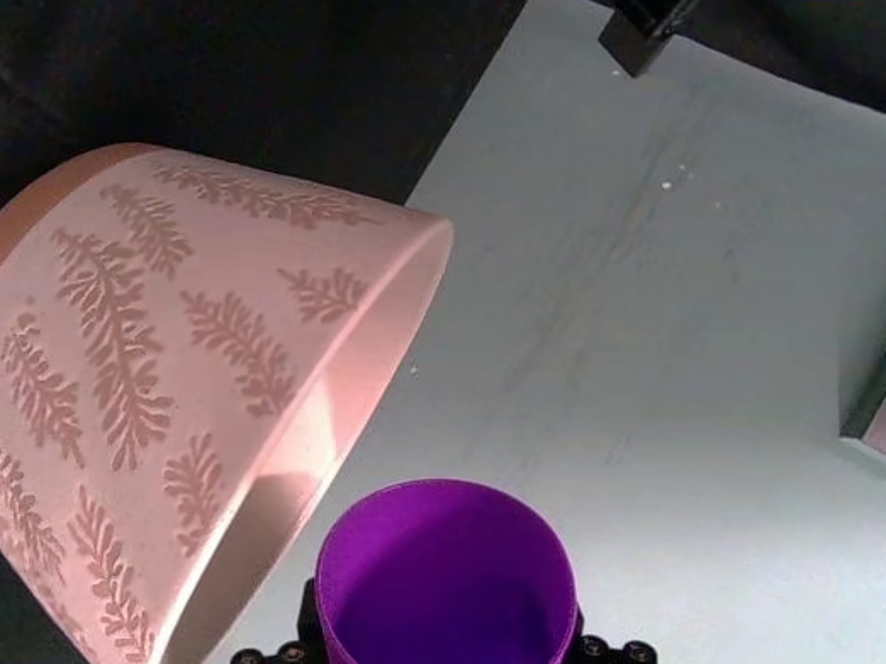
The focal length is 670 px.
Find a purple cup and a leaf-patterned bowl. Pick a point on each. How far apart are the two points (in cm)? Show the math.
Purple cup: pixel (445, 585), depth: about 16.6 cm
Leaf-patterned bowl: pixel (162, 347), depth: about 11.4 cm
Difference across the image: about 7.9 cm
Depth difference = 16.6 - 11.4 = 5.2 cm
Total distance = sqrt(difference across the image^2 + depth difference^2) = sqrt(7.9^2 + 5.2^2) = 9.5 cm
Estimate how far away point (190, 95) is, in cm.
17.3
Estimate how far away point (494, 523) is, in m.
0.16
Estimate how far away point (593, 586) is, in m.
0.72
